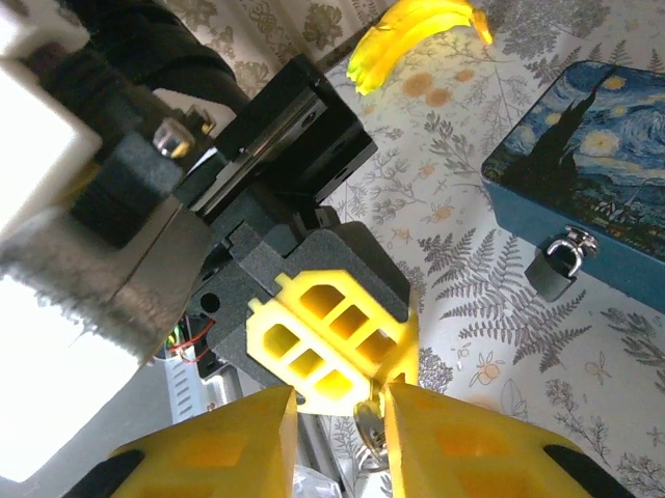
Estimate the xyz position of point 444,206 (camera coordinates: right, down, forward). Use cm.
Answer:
(10.7, -4.1, 39.9)

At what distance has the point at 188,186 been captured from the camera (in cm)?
11.6

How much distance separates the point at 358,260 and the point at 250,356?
45 millimetres

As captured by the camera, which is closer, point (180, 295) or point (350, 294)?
point (180, 295)

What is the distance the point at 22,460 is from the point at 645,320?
1.135 feet

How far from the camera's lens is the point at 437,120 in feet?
1.494

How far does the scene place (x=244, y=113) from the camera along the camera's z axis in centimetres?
10.9

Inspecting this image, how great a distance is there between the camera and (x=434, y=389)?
0.324 meters

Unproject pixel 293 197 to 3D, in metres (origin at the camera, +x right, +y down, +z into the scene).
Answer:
(-0.014, -0.017, 0.132)

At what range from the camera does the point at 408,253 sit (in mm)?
392

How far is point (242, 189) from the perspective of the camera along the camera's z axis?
0.388ft

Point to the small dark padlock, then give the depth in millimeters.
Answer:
[561, 266], 297 millimeters

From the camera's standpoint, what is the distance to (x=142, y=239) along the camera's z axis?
0.208ft

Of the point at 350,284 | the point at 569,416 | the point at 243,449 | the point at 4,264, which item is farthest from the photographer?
the point at 569,416

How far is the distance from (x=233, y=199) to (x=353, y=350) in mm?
57

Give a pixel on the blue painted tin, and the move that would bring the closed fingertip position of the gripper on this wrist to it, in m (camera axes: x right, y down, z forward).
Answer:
(587, 156), offset (0.173, -0.100, 0.184)

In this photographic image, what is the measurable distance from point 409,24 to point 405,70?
2.07 inches

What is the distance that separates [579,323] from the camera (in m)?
0.299

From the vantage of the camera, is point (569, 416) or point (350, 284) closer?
point (350, 284)
